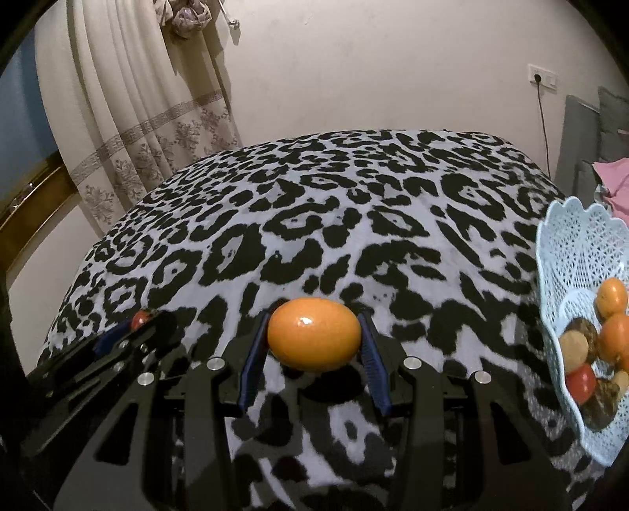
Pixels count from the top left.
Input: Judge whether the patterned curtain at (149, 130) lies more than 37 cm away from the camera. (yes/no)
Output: Yes.
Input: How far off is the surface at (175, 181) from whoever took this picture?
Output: 42.3 cm.
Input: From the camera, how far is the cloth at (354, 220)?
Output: 22.0 cm.
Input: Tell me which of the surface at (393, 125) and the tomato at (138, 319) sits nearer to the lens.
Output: The tomato at (138, 319).
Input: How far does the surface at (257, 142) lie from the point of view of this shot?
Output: 115.3 cm.
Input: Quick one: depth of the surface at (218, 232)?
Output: 25.2 cm.
